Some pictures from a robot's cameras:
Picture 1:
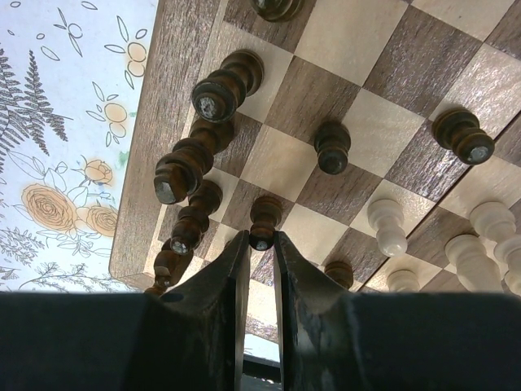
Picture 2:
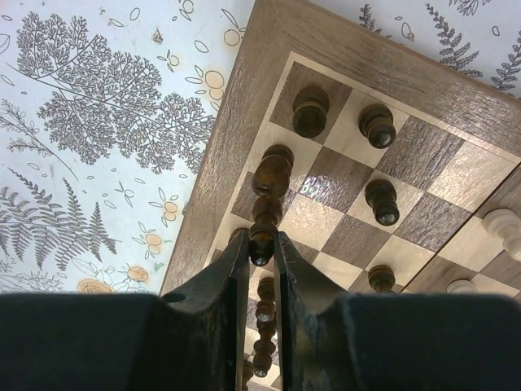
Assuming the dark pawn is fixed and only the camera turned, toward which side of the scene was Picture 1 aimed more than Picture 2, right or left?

Right

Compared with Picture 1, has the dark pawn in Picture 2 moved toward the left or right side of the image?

Right

